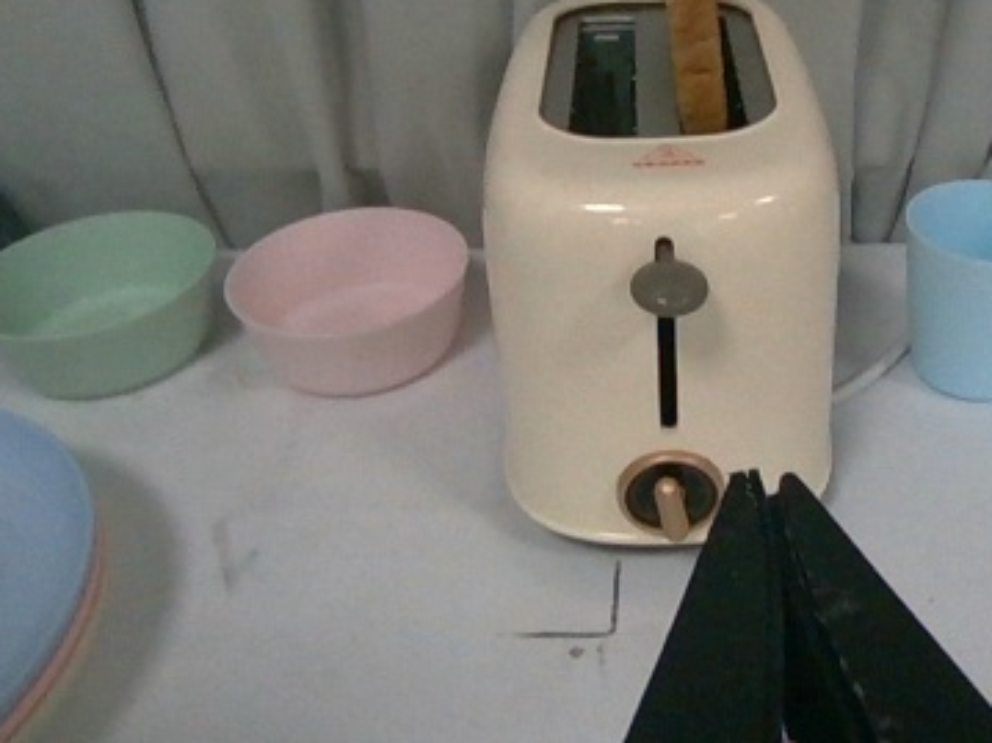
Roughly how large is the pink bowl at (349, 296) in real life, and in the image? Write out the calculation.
True size ≈ 11.4 cm
Opposite edges: (227, 301), (460, 301)
Size in pixels = 460 − 227 = 233 px
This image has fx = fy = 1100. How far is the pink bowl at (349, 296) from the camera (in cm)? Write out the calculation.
Distance from the camera = focal length × true size ÷ size in pixels = 1100 × 11.4 ÷ 233 = 53.8 cm
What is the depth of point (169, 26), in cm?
55.4
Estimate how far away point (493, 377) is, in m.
0.532
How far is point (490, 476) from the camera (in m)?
0.473
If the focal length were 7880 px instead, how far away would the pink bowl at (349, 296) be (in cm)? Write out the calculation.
Distance from the camera = focal length × true size ÷ size in pixels = 7880 × 11.4 ÷ 233 = 385.5 cm
